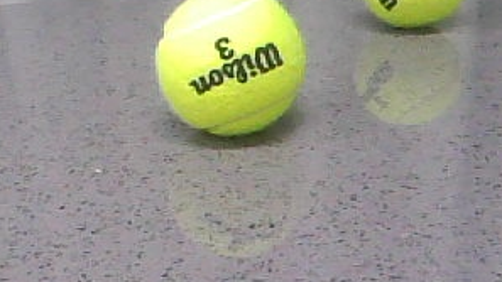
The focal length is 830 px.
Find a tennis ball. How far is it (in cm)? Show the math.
Pixel: (229, 49)
Edges: (163, 38), (300, 83)
Size in pixels = sqrt((300 - 163)^2 + (83 - 38)^2) = 144 px
Actual size: about 6.0 cm
Distance from the camera = focal length * actual size / size in pixels = 830 * 6.0 / 144 = 34.6 cm
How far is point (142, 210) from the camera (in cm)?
31.7
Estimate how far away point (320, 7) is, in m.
0.577
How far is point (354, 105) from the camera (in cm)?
40.5
